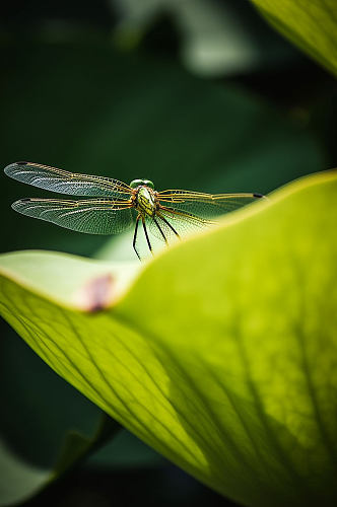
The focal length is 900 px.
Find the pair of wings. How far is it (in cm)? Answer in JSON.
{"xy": [114, 201], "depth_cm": 24.2}
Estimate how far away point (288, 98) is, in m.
0.315
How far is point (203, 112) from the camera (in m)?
0.266
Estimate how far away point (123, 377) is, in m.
0.159
